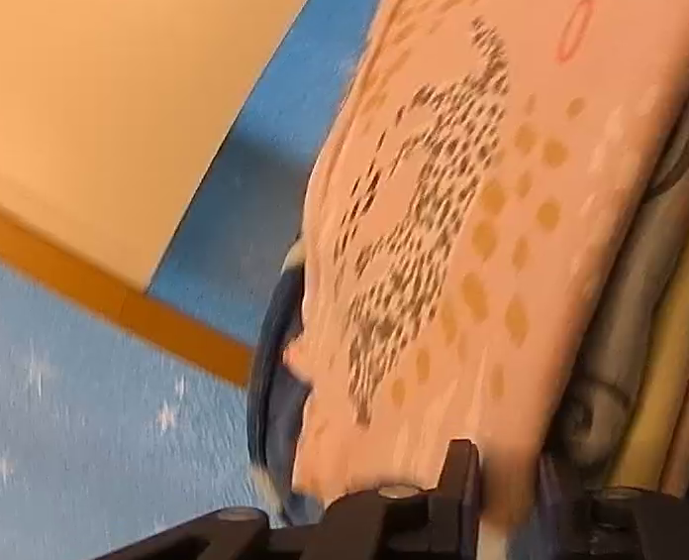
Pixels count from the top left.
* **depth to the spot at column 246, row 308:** 52.9 cm
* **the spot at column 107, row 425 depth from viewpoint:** 50.4 cm
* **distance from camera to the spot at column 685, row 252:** 15.8 cm
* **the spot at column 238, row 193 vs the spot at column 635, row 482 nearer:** The spot at column 635, row 482
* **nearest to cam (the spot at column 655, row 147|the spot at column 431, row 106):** The spot at column 655, row 147
